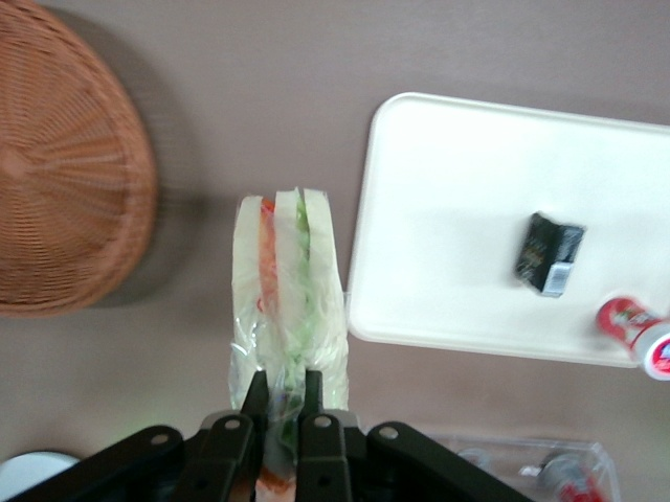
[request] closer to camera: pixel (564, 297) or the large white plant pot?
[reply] no large white plant pot in this image
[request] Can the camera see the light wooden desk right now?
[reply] no
[request] What's the range from the camera to pixel (624, 294)? Measure in centimeters. Leave out the unit.
[reply] 45.8
